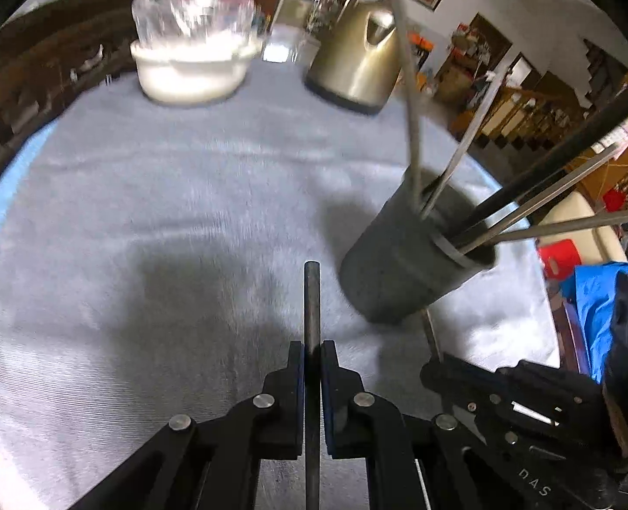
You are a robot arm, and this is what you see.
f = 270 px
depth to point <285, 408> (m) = 0.069
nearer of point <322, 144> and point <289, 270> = point <289, 270>
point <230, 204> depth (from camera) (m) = 0.228
